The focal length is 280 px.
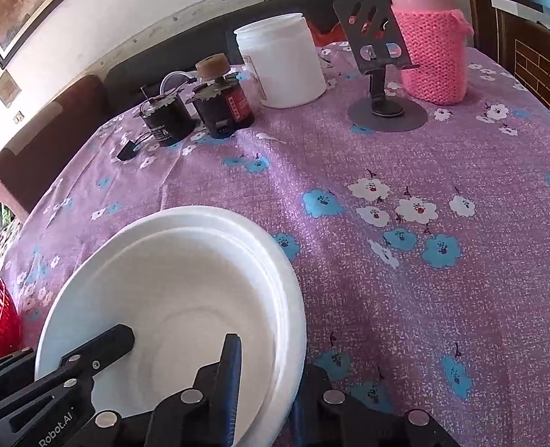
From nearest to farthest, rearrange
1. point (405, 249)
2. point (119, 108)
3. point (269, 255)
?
1. point (269, 255)
2. point (405, 249)
3. point (119, 108)

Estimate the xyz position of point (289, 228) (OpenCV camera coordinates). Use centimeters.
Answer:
(1.0, 0.3, 19.3)

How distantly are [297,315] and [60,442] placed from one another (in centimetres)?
10.4

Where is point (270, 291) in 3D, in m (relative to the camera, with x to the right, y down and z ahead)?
(-0.002, 0.028, 0.111)

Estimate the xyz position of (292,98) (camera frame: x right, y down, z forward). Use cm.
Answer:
(2.2, -14.9, 30.8)

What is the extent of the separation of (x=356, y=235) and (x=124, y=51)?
6.383 feet

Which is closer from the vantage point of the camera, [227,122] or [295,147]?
[295,147]

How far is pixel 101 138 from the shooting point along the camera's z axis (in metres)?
0.542

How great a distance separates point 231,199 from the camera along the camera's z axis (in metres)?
0.230

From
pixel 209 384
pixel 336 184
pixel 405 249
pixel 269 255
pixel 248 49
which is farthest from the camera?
pixel 248 49

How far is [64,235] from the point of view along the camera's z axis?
0.306 m

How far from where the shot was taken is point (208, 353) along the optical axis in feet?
0.471

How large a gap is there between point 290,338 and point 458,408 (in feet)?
0.313

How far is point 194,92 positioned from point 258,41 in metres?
0.100

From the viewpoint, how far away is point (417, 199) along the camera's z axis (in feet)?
0.581

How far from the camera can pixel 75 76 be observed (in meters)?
1.444

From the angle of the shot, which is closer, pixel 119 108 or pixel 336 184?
pixel 336 184

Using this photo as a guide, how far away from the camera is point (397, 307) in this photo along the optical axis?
0.135 metres

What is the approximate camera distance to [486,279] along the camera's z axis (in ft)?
0.418

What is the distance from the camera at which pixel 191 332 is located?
0.504 feet

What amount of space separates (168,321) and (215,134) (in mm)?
224

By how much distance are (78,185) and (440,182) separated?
521 millimetres

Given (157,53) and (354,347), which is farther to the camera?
(157,53)
